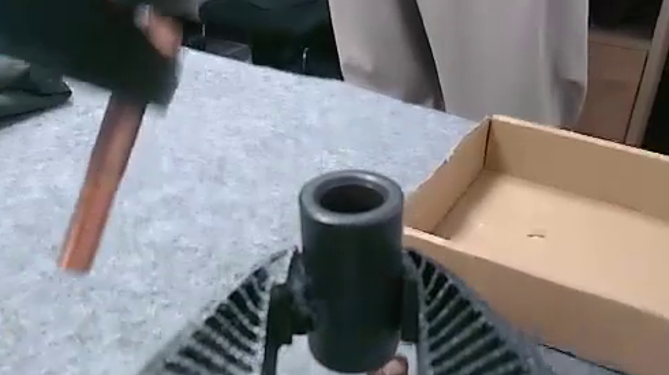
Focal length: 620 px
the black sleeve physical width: 23 mm
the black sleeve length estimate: 42 mm
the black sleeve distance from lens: 114 mm
